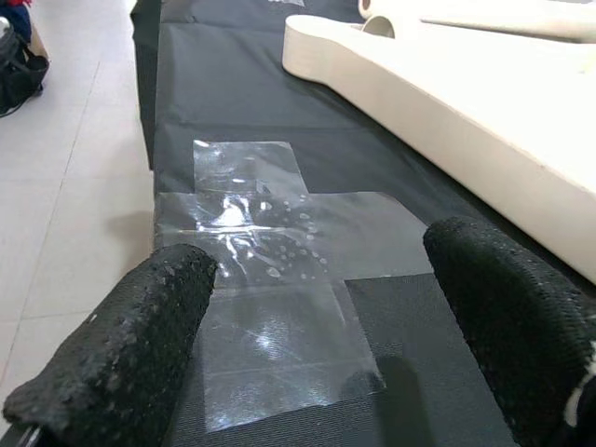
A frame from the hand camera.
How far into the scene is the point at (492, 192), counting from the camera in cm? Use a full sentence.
Along the camera's viewing axis, the point at (492, 192) is 21.4 cm out.
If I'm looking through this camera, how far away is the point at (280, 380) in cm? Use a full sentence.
The range from the camera to the point at (280, 380) is 12.7 cm.
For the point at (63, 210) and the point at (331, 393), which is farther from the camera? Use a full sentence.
In terms of distance to the camera, between the point at (63, 210) and the point at (331, 393) the larger belongs to the point at (63, 210).
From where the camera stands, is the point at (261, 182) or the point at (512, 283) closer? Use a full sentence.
From the camera's viewpoint, the closer of the point at (261, 182) and the point at (512, 283) is the point at (512, 283).
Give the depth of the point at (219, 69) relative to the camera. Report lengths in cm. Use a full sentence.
The estimated depth of the point at (219, 69) from the camera is 31.5 cm.
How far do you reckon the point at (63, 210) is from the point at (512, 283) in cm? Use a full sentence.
Going straight from the point at (63, 210) to the point at (512, 283) covers 119.8 cm.
